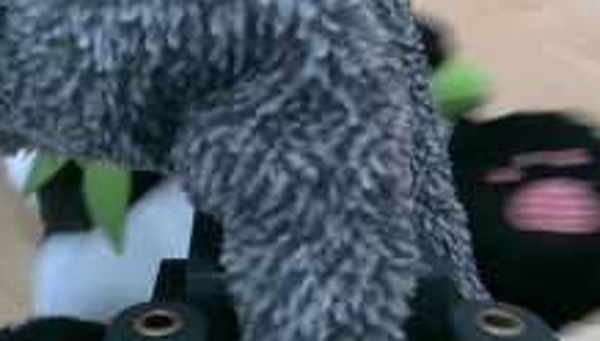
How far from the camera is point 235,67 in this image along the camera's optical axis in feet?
0.256

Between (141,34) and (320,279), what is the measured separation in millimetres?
38

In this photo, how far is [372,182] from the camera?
0.247 feet

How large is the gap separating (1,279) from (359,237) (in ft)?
0.763

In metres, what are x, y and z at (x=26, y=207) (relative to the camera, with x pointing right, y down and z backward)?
(-0.130, 0.018, -0.272)

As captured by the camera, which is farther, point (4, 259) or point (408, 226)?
point (4, 259)

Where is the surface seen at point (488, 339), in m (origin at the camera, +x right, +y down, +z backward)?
(0.022, 0.020, -0.072)

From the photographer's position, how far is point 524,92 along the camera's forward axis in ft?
0.901

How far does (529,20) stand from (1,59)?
268mm

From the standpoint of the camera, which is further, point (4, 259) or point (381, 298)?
point (4, 259)

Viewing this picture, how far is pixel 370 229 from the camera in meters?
0.074

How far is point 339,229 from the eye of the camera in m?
0.074

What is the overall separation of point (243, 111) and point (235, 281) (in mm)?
22

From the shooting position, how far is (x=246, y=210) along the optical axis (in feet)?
0.249

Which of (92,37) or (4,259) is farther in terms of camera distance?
(4,259)

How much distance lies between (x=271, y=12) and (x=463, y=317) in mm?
45

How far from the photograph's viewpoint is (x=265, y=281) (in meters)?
0.074

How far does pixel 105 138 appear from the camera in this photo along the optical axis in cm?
8.5

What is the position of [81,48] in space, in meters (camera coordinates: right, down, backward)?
(-0.029, -0.016, -0.077)

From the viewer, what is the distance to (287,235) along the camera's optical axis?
0.244 ft

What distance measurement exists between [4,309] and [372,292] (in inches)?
8.91
